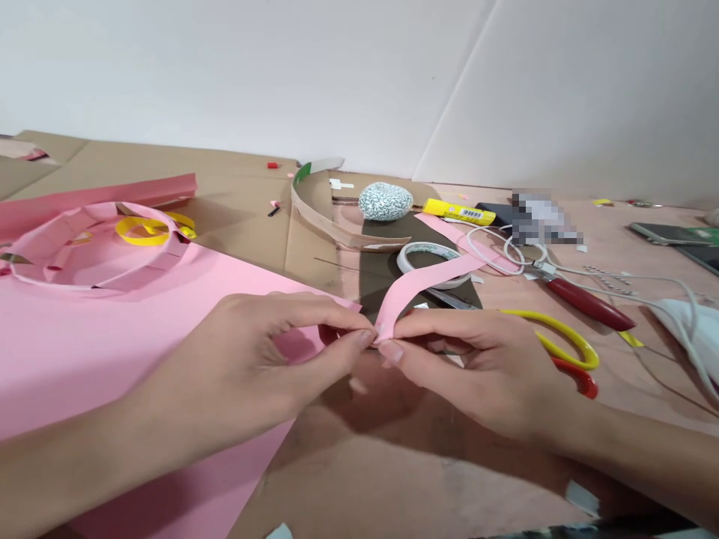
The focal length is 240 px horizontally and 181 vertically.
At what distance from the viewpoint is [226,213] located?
0.988 feet

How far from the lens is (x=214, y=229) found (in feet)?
0.905

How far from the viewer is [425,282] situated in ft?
0.616

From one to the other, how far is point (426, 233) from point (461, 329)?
265mm

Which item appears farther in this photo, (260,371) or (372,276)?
(372,276)

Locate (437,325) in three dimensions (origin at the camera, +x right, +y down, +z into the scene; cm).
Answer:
(4.6, 4.4, 14.1)

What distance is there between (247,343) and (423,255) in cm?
27.0

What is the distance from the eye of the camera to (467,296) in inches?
10.99

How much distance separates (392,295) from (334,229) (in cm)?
15.2

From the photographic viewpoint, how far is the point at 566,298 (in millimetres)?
300

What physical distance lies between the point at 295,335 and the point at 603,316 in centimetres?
34.5

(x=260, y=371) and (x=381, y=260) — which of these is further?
(x=381, y=260)

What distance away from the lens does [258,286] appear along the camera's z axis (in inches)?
8.95

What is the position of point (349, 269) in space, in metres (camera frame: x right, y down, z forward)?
(-0.012, 0.001, 0.279)

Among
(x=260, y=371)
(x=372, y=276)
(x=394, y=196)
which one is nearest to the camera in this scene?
(x=260, y=371)

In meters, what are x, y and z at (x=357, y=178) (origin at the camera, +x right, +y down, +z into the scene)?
(-0.005, -0.232, 0.453)

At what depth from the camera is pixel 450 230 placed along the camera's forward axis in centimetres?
37.8

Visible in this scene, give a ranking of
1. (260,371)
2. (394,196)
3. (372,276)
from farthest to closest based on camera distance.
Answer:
(394,196) > (372,276) > (260,371)

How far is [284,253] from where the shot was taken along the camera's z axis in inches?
10.69

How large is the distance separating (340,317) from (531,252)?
0.369 metres

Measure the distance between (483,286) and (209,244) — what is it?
0.329m

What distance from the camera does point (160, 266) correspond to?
20.6 centimetres
